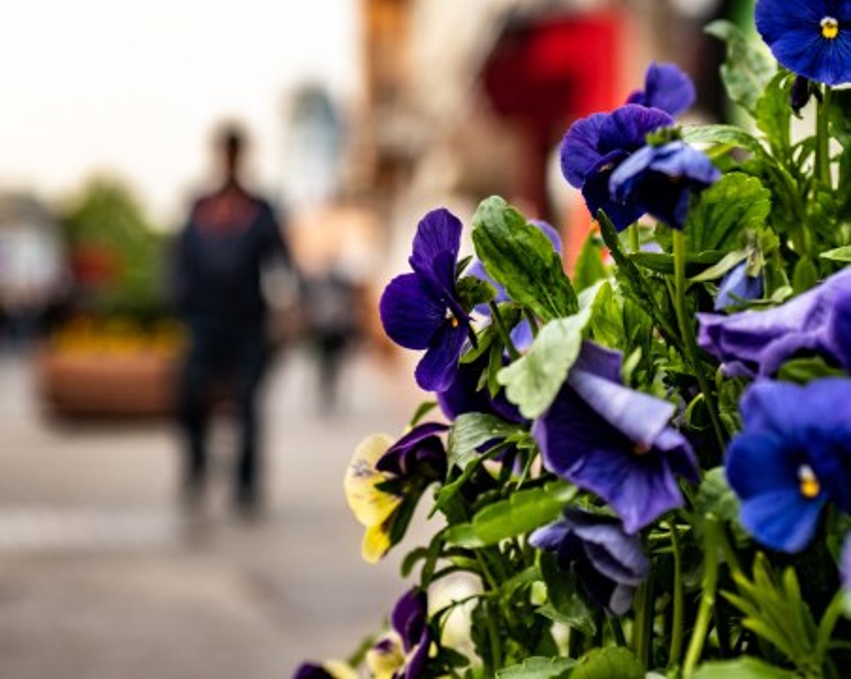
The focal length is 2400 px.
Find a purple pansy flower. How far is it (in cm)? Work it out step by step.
Position in the image: (614, 441)
Opposite edges: (567, 378), (667, 510)
Size in the image = sqrt((667 - 567)**2 + (510 - 378)**2) = 166 px
True size ~ 5.4 cm
Depth = focal length * true size / size in the image = 2400 * 5.4 / 166 = 78.1 cm
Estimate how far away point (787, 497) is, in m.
0.77
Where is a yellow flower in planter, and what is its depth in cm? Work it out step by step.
Position in the image: (392, 482)
Opposite edges: (362, 555), (424, 424)
Size in the image = sqrt((424 - 362)**2 + (555 - 424)**2) = 145 px
True size ~ 5.3 cm
Depth = focal length * true size / size in the image = 2400 * 5.3 / 145 = 87.7 cm
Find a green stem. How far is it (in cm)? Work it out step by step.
Position in the image: (691, 335)
Opposite edges: (674, 230), (720, 450)
Size in the image = sqrt((720 - 674)**2 + (450 - 230)**2) = 225 px
True size ~ 7.6 cm
Depth = focal length * true size / size in the image = 2400 * 7.6 / 225 = 81.1 cm
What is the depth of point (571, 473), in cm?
78.8
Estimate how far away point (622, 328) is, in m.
0.82
